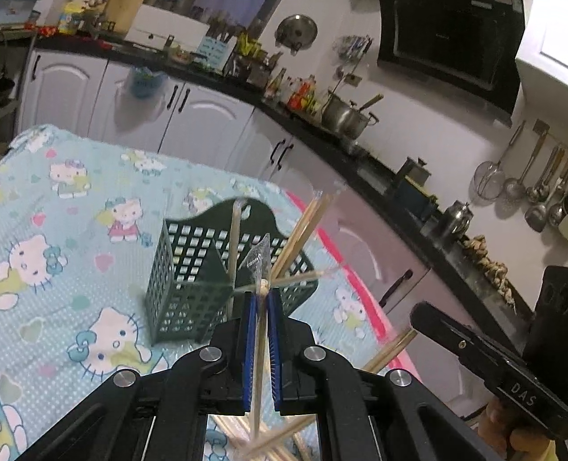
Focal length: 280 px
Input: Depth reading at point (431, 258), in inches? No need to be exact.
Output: 23 inches.
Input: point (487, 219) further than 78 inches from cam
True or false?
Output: False.
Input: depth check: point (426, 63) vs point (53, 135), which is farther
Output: Point (426, 63).
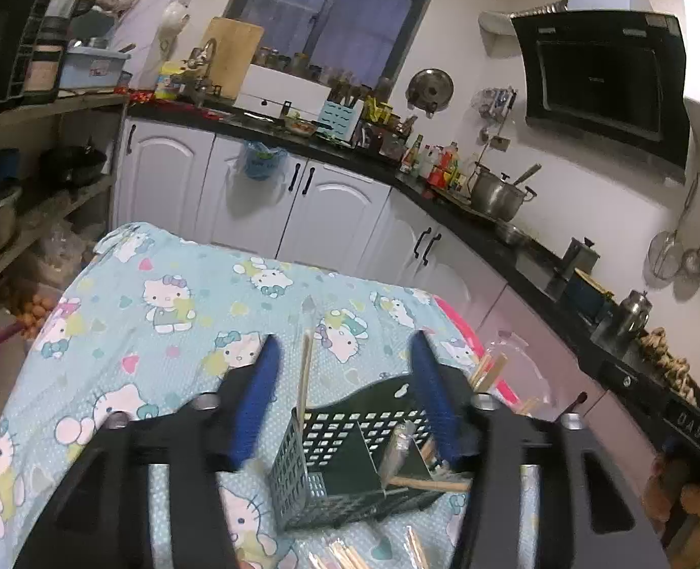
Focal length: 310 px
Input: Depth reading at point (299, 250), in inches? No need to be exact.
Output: 58 inches.
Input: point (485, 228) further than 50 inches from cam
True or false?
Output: False.
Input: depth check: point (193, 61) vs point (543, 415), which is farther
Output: Point (193, 61).
